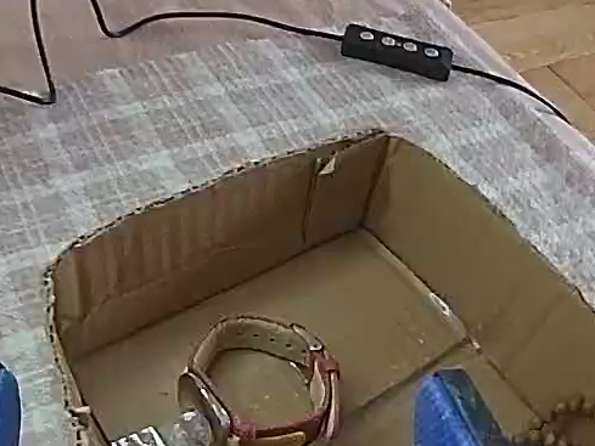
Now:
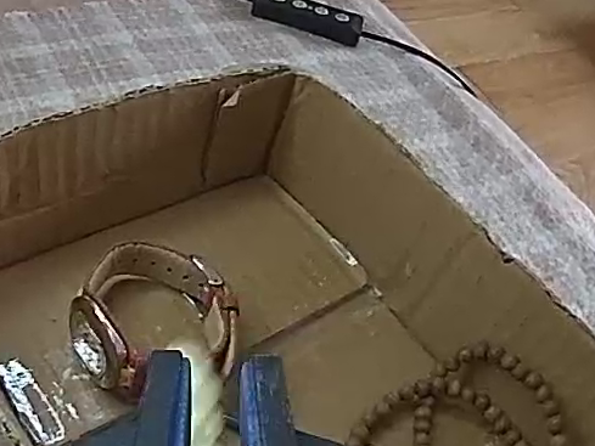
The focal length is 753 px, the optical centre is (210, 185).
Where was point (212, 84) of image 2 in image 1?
[308, 154]
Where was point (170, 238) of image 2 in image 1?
[273, 305]
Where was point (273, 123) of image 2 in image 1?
[368, 182]
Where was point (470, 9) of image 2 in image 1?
[555, 3]
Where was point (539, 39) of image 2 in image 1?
out of view
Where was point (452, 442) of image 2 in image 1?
out of view
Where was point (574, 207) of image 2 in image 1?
out of view
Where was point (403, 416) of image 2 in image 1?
out of view
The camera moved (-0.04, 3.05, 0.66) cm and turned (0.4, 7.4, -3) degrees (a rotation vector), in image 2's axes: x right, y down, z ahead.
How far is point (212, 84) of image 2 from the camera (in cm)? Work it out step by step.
In image 1: (308, 154)
Lens distortion: small
With the camera's turn undone = (308, 154) rotated by (-0.4, -7.4, 3) degrees = (212, 162)
Shift in y = 162 - 84 = 78 px
Pixels from centre = 162 - 185 = -23 px
Depth = (focal length * move down - pixels from centre * move ahead) / shift = (753 * 3.05 - (-23) * 0.66) / 78 = (2296.65 - (-15.18)) / 78 = 2311.83 / 78 = 29.6 cm
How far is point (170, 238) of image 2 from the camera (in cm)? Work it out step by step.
In image 1: (273, 305)
Lens distortion: small
With the camera's turn undone = (273, 305) rotated by (-0.4, -7.4, 3) degrees = (169, 311)
Shift in y = 311 - 238 = 73 px
Pixels from centre = 311 - 185 = 126 px
Depth = (focal length * move down - pixels from centre * move ahead) / shift = (753 * 3.05 - 126 * 0.66) / 73 = (2296.65 - 83.16) / 73 = 2213.49 / 73 = 30.3 cm
